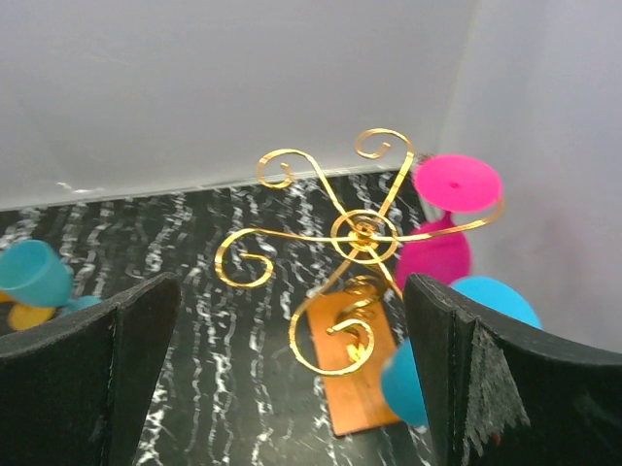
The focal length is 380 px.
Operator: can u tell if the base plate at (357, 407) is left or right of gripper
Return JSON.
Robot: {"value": "right"}
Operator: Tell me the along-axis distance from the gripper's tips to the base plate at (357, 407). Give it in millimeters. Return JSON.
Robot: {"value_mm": 71}
